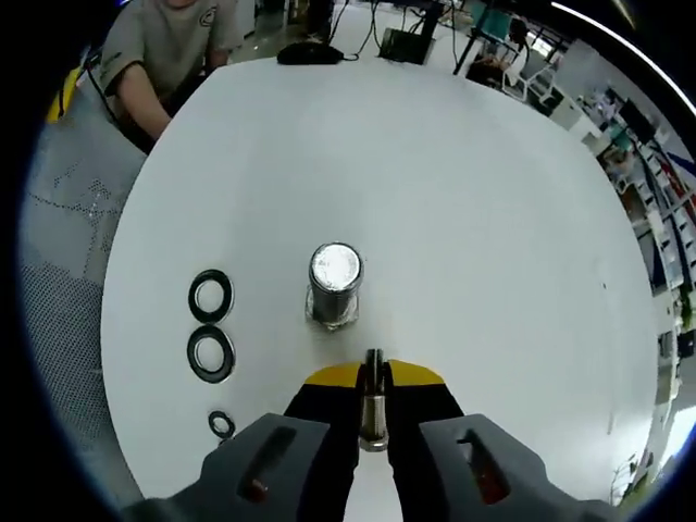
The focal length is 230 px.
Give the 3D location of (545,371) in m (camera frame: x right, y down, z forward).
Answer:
(0.157, 0.097, 0.138)

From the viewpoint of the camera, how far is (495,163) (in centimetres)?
22.6

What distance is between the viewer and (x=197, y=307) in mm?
117

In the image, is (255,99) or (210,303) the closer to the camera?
(210,303)

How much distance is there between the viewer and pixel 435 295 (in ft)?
0.487

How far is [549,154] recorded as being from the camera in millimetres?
296

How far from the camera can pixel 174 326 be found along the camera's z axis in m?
0.108

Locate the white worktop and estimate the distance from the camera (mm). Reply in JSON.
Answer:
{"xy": [489, 219], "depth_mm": 186}

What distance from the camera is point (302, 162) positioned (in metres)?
0.174

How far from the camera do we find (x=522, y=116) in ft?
1.124

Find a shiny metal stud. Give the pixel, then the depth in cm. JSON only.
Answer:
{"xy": [334, 283], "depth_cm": 7.3}

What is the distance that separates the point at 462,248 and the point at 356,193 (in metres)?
0.092

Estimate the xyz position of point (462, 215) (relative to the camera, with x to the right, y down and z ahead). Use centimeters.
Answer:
(8.2, -3.8, 18.0)

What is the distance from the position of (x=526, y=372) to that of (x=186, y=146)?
38.6cm

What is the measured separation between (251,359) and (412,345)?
97 millimetres

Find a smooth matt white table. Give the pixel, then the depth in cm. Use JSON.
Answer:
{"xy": [479, 196], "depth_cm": 19.5}

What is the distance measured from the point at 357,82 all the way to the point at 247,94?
152 millimetres

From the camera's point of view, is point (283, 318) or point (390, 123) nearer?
point (283, 318)

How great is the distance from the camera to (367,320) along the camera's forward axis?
5.30 inches
